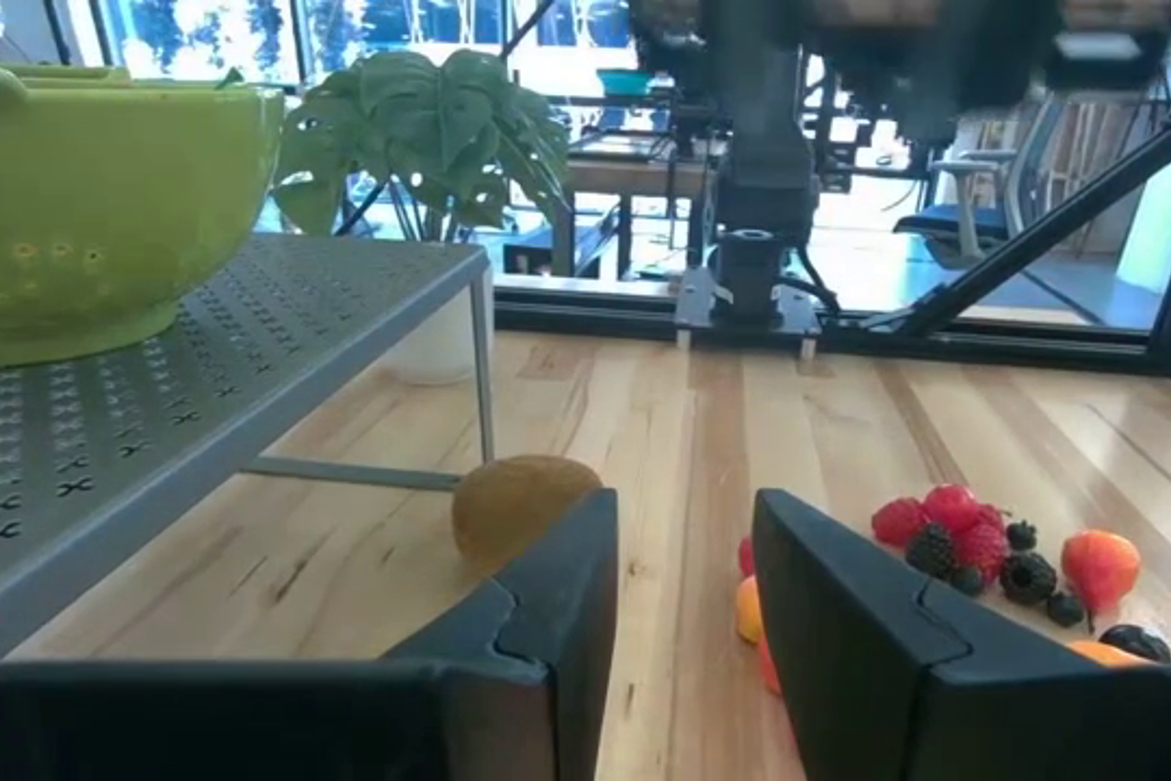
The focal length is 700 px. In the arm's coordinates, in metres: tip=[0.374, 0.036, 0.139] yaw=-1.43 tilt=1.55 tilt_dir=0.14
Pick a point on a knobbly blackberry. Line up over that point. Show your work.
Knobbly blackberry: at (1026, 573)
Spot straight below the gripper: below the image
Error right in the image ≈ 0.172 m
Error up in the image ≈ 0.177 m
Image right, in the arm's axes = (cos(yaw), sin(yaw)) = (cos(-1.43), sin(-1.43)) = (0.140, -0.990)
Image up, in the arm's axes = (-sin(yaw), cos(yaw)) = (0.990, 0.140)
Move = error right × image right + error up × image up = 0.172 × (0.140, -0.990) + 0.177 × (0.990, 0.140) = (0.199, -0.145) m
New position = tip + move = (0.374, 0.036) + (0.199, -0.145) = (0.573, -0.109) m
Length of the move = √(0.199² + (-0.145)²) = 0.246 m
Already lined up (within 0.02 m)? 0.246 ≥ 0.02, so no
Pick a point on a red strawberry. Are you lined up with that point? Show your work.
Red strawberry: at (948, 502)
Spot straight below the gripper: below the image
Error right in the image ≈ 0.147 m
Error up in the image ≈ 0.211 m
Image right, in the arm's axes = (cos(yaw), sin(yaw)) = (cos(-1.43), sin(-1.43)) = (0.140, -0.990)
Image up, in the arm's axes = (-sin(yaw), cos(yaw)) = (0.990, 0.140)
Move = error right × image right + error up × image up = 0.147 × (0.140, -0.990) + 0.211 × (0.990, 0.140) = (0.229, -0.116) m
New position = tip + move = (0.374, 0.036) + (0.229, -0.116) = (0.603, -0.080) m
Length of the move = √(0.229² + (-0.116)²) = 0.257 m
Lined up (within 0.02 m)? 0.257 ≥ 0.02, so no
